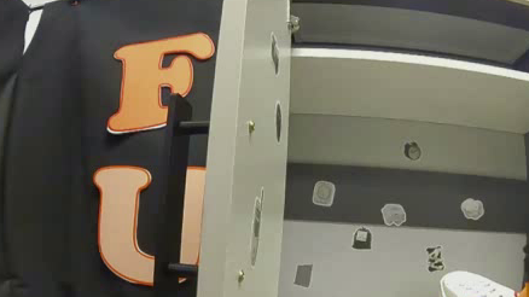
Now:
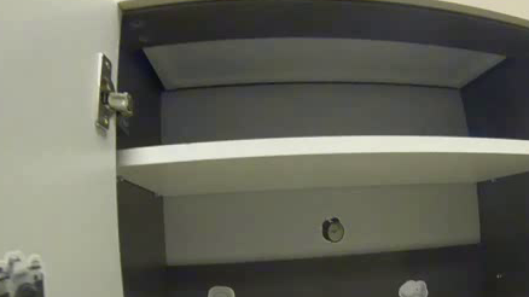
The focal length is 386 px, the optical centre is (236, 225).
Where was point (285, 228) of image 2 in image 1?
[378, 145]
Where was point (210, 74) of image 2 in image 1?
[332, 33]
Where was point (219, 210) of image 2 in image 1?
[331, 127]
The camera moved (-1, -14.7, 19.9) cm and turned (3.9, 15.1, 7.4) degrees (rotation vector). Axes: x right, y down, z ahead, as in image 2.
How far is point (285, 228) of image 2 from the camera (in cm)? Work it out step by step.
Match in image 1: (378, 145)
Lens distortion: too large to triangulate
Estimated depth ≈ 53.3 cm
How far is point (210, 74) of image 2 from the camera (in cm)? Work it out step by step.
Match in image 1: (332, 33)
Lens distortion: too large to triangulate
Estimated depth ≈ 50.5 cm
